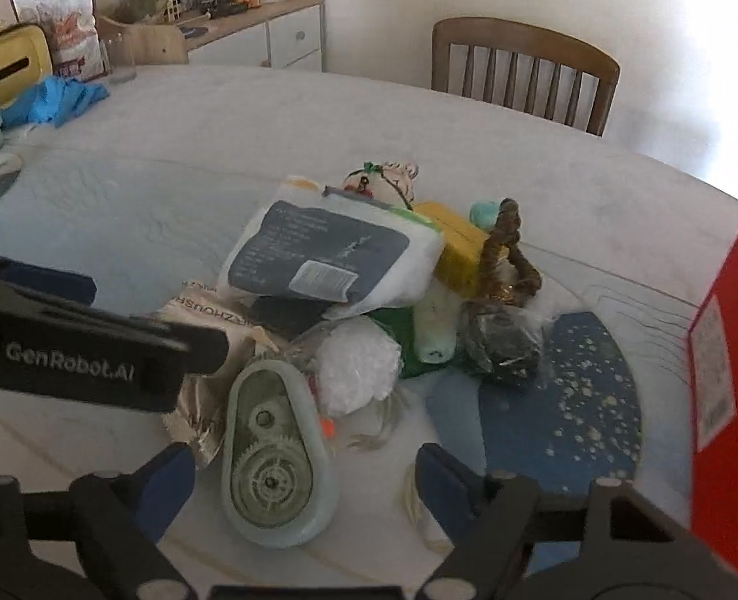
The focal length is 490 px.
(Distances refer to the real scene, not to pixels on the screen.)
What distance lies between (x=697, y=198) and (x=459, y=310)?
1.364ft

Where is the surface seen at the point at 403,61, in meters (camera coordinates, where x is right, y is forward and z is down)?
(0.109, 1.214, -0.648)

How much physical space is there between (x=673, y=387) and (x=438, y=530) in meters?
0.189

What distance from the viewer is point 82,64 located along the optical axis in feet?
2.170

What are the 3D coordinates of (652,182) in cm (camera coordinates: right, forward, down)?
(33.1, 48.6, -14.0)

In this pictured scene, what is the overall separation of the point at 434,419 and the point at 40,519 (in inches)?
7.92

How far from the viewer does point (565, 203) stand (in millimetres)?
423

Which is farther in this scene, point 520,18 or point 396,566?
point 520,18

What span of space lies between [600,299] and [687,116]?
1.069 m

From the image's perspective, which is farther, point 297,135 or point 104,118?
point 104,118

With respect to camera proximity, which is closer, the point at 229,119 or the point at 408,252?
the point at 408,252

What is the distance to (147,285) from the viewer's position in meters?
0.307

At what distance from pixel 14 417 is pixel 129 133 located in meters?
0.394

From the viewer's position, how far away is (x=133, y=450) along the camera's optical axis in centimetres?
21.6

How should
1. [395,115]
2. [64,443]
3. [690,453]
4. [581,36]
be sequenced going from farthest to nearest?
1. [581,36]
2. [395,115]
3. [690,453]
4. [64,443]

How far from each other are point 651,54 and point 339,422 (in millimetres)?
1224

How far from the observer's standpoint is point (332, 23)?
119.6 cm

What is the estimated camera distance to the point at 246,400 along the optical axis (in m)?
0.190

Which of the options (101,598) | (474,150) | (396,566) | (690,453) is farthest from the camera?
(474,150)

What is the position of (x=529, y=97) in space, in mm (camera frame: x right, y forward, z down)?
(411, 1105, -508)

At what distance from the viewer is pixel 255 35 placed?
91.3 cm

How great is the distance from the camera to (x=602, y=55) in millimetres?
935

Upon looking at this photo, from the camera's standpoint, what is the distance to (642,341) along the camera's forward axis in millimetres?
299
